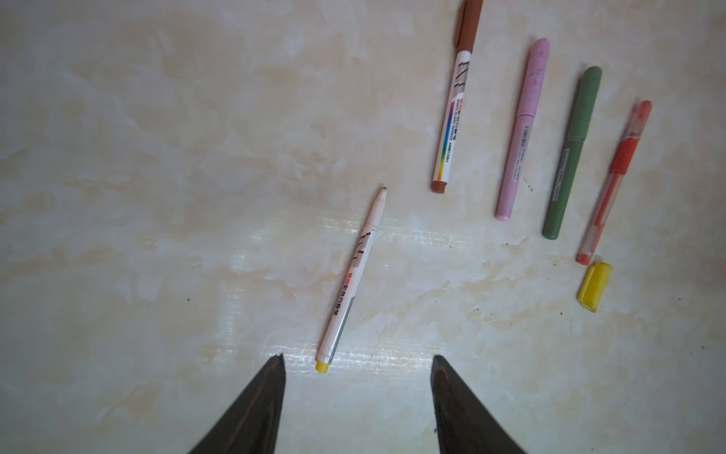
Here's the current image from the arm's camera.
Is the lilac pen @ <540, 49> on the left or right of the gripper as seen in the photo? I'm going with right.
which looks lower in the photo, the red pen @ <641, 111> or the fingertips The fingertips are lower in the photo.
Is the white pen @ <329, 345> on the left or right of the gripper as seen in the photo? I'm going with left.
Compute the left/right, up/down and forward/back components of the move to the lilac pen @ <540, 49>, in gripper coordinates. In the gripper frame, the offset from the fingertips to the lilac pen @ <540, 49> is 148 mm right, 111 mm up and 172 mm forward.
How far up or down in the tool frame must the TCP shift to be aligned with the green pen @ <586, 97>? In the gripper's own frame, the vertical correction needed to align with the green pen @ <586, 97> is 79 mm up.
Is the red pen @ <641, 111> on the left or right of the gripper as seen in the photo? I'm going with right.
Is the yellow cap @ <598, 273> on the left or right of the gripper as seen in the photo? I'm going with right.
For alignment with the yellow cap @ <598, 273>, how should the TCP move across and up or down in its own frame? Move the gripper 219 mm right and 53 mm down.
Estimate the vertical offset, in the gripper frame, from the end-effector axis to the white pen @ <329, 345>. The up/down move of the end effector in its own frame that lines it up with the white pen @ <329, 345> is 71 mm down.
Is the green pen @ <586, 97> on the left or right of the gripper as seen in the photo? I'm going with right.
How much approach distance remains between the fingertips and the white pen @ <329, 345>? Around 67 mm forward.
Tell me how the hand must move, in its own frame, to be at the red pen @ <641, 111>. The fingertips will meet the red pen @ <641, 111> after a gripper-frame move of 261 mm right, 68 mm up and 183 mm forward.
